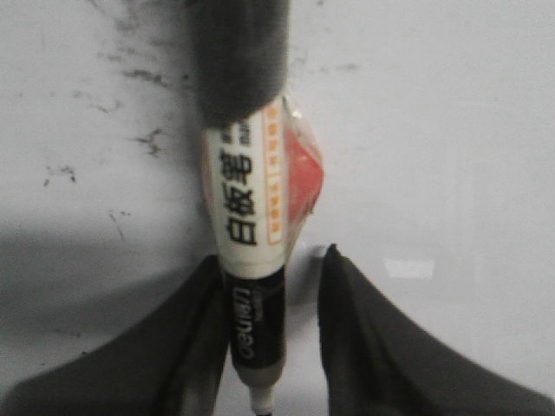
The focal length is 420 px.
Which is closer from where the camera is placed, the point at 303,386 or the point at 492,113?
the point at 492,113

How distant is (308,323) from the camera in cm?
15.2

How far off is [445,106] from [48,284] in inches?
5.13

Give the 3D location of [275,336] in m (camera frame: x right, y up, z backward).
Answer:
(-0.001, -0.035, -0.102)

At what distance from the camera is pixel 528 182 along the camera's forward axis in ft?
0.41

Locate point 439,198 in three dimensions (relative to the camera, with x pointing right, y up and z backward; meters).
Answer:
(0.049, -0.003, -0.129)

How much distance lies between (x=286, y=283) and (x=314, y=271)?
1.1 centimetres

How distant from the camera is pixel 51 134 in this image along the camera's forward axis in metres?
0.12

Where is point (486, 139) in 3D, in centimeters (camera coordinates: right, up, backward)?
(5.8, 1.4, -12.0)

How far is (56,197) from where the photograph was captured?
123 millimetres

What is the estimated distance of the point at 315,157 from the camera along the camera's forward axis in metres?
0.10

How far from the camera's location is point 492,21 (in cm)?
10.5

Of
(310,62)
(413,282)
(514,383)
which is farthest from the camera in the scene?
(413,282)

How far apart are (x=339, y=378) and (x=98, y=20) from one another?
3.88 inches

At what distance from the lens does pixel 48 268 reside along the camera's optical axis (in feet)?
0.43

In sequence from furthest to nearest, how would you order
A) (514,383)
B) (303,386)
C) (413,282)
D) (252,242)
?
(303,386)
(413,282)
(252,242)
(514,383)

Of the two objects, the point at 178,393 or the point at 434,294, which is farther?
the point at 434,294

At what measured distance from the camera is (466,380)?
0.06 m

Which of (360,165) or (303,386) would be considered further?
(303,386)

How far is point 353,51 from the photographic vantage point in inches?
4.26

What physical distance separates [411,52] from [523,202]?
60mm

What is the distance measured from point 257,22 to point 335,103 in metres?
0.05

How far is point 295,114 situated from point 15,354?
0.430ft
